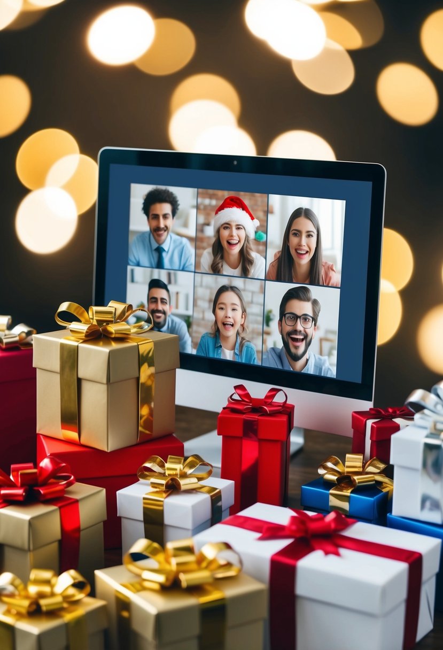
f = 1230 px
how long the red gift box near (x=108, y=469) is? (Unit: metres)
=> 0.24 meters.
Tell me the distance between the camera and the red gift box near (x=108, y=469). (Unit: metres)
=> 2.09 meters.
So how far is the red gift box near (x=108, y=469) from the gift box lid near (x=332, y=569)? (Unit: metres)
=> 0.53 meters.
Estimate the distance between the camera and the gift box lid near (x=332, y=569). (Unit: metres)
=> 1.70 meters.
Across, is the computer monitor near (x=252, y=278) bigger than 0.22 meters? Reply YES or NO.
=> YES.
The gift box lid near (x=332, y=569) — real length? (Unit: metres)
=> 0.33 meters.
